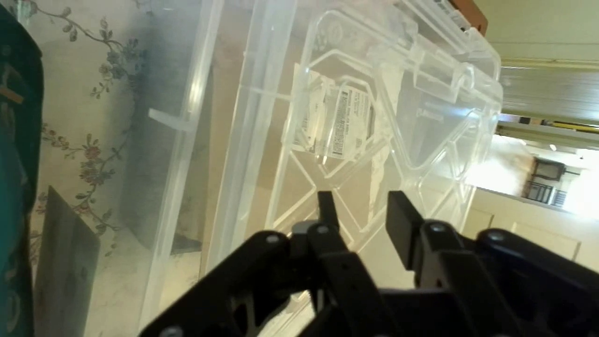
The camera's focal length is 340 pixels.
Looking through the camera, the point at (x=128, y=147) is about 39.2 centimeters away.
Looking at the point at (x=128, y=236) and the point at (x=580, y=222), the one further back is the point at (x=580, y=222).
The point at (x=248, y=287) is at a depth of 9.7 centimeters.
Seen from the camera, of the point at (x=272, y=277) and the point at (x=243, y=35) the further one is the point at (x=243, y=35).
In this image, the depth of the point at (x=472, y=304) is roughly 8.1 centimeters.
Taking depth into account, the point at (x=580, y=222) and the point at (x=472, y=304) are 203.9 centimeters apart.
